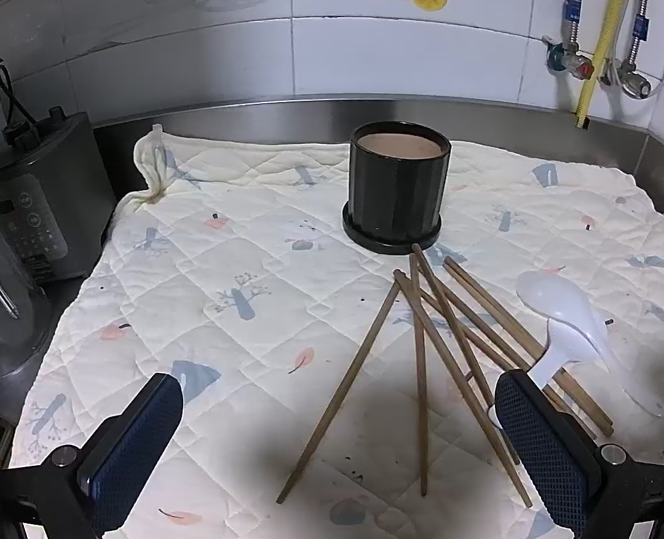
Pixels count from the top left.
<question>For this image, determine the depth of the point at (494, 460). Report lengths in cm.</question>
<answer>23.0 centimetres</answer>
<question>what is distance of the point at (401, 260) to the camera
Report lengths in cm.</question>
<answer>39.2 centimetres</answer>
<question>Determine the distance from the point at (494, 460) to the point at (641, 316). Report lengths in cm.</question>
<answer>25.7 centimetres</answer>
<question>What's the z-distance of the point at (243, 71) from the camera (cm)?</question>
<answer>43.8 centimetres</answer>
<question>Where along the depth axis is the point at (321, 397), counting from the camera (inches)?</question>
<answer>10.8 inches</answer>
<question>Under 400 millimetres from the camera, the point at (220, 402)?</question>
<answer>Yep</answer>
